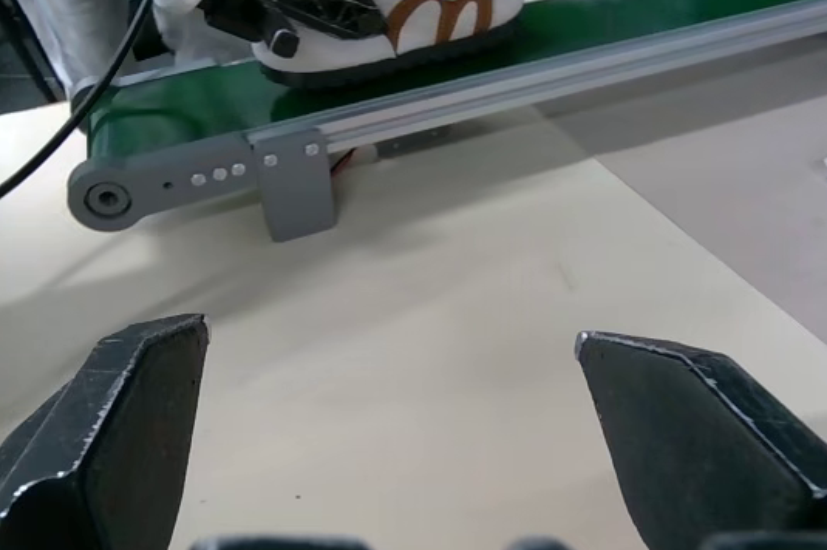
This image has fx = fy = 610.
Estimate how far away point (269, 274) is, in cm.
33.1
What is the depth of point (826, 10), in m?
0.36
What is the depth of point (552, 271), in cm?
31.4
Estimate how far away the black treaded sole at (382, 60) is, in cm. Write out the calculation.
Physical size: about 14.0 cm
Opposite edges: (272, 81), (512, 36)
Apparent size = sqrt((512 - 272)^2 + (81 - 36)^2) = 244 px
Distance from the camera = focal length * physical size / apparent size = 610 * 14.0 / 244 = 35.0 cm
